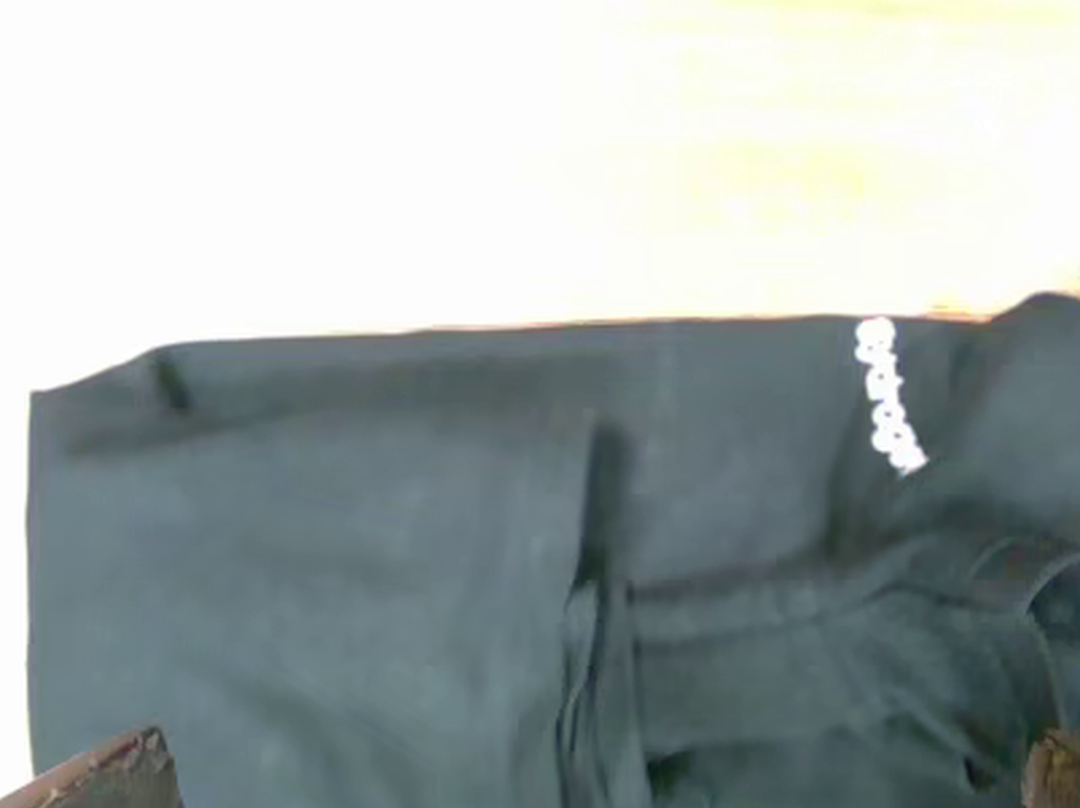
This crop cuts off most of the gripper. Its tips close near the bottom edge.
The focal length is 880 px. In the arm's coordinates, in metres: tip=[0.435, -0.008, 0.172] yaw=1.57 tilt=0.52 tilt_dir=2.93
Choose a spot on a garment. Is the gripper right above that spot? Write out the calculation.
Garment: pixel (530, 599)
Going straight down, the gripper lands at: (538, 610)
Error right in the picture ~ -0.003 m
Error up in the picture ~ 0.003 m
Picture right, in the arm's axes = (cos(yaw), sin(yaw)) = (cos(1.57), sin(1.57)) = (0.001, 1.000)
Picture up, in the arm's axes = (-sin(yaw), cos(yaw)) = (-1.000, 0.001)
Move = error right * picture right + error up * picture up = -0.003 * (0.001, 1.000) + 0.003 * (-1.000, 0.001) = (-0.003, -0.003) m
Target = tip + move = (0.435, -0.008) + (-0.003, -0.003) = (0.432, -0.011) m
Length of the move = sqrt((-0.003)**2 + (-0.003)**2) = 0.004 m
Lined up (within 0.02 m)? 0.004 < 0.02, so yes
